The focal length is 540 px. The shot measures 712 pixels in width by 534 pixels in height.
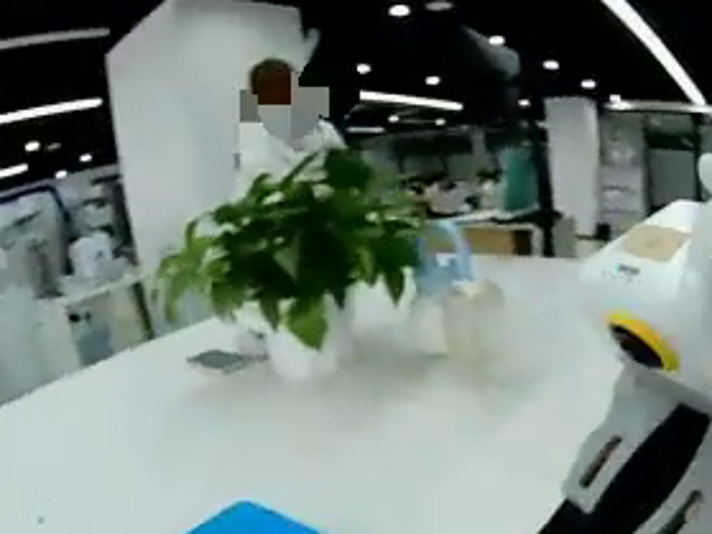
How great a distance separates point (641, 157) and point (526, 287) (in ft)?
16.721

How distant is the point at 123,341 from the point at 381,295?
9.473 ft

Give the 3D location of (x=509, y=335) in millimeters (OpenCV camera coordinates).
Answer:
(259, 109, 890)

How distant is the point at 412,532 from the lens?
1.310 ft

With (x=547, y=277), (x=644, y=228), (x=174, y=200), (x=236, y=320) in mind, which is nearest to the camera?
(x=644, y=228)

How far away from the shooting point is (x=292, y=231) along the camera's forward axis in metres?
0.698

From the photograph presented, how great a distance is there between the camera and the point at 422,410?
0.636m

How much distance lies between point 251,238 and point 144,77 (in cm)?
292.4

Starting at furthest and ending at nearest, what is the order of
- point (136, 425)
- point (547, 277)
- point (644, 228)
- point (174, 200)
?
point (174, 200), point (547, 277), point (136, 425), point (644, 228)

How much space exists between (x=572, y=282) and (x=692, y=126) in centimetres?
503.6

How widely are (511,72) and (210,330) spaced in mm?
1483

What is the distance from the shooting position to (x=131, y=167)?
3.413 meters

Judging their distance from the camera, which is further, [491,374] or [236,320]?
[236,320]

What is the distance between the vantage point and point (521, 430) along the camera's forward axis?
55.5 centimetres

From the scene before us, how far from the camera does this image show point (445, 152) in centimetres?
570.6

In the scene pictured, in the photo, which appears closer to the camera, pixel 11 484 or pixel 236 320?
pixel 11 484

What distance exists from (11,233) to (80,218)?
0.686 meters

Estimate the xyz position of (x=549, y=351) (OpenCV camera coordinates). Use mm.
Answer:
(303, 120, 803)

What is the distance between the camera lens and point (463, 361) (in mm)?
698

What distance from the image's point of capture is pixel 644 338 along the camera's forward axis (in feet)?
0.477

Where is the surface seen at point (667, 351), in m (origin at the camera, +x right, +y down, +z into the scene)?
(0.091, 0.019, 0.140)

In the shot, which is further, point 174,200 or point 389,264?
point 174,200

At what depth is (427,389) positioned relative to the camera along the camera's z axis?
0.698m
